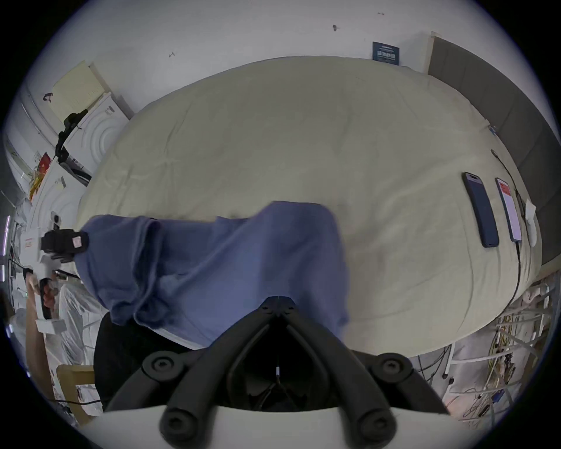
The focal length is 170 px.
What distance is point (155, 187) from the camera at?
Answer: 278 mm.
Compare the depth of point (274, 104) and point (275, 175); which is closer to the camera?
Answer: Point (275, 175).
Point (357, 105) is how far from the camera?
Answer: 277 mm.
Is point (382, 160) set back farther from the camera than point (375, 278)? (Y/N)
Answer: Y.
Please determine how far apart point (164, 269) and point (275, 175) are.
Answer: 223 mm.
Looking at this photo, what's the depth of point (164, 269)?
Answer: 210 mm.
